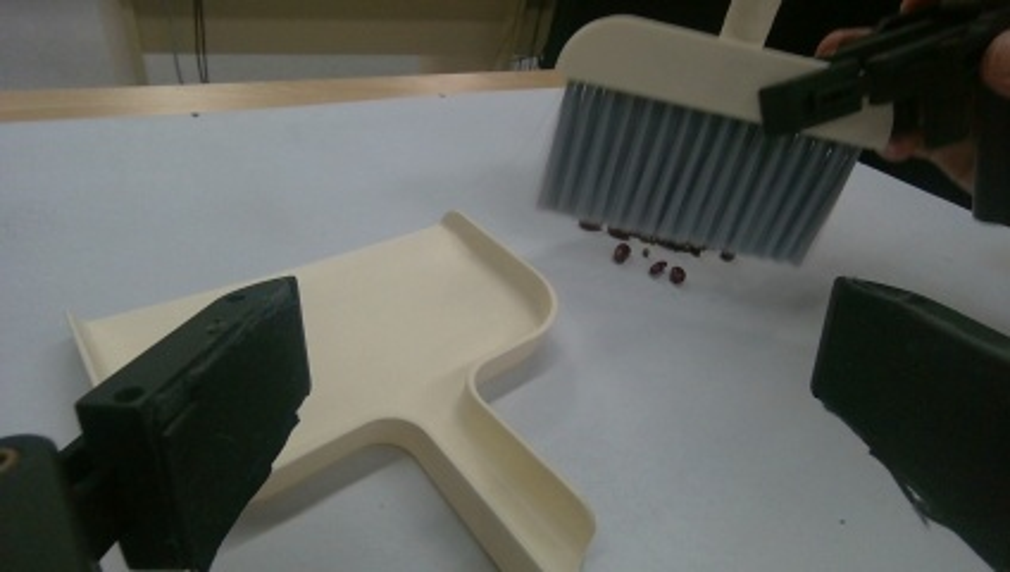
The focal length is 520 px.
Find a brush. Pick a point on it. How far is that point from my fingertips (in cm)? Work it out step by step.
Where the fingertips would meet: at (551, 295), depth ≈ 11.2 cm
Brush: at (668, 168), depth ≈ 25.4 cm
Ahead = object depth − fingertip depth = 25.4 − 11.2 = 14.2 cm
Right of the fingertips ≈ 7.0 cm
Down from the fingertips ≈ -6.0 cm
Distance = √(ahead² + right² + down²) = √(14.2² + 7.0² + (-6.0)²) = 16.9 cm
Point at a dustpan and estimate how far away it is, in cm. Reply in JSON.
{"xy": [429, 308], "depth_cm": 24.0}
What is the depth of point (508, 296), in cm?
25.3
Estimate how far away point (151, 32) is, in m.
1.219
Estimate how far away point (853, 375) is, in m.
0.088
